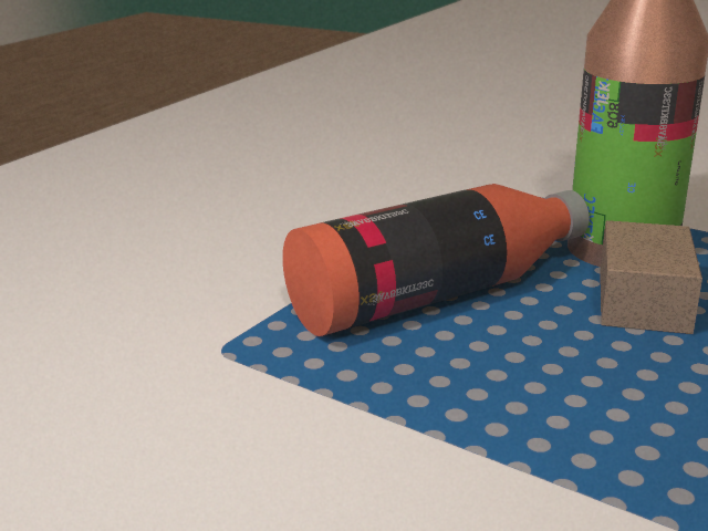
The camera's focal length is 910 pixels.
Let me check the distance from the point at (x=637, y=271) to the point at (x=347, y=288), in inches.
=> about 6 inches
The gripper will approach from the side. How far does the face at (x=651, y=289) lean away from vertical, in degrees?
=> about 0 degrees
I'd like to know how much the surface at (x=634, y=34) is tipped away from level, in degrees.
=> about 61 degrees
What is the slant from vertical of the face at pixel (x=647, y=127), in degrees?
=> about 0 degrees
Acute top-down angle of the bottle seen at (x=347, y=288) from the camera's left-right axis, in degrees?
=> about 30 degrees
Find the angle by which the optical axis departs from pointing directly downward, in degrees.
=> about 65 degrees
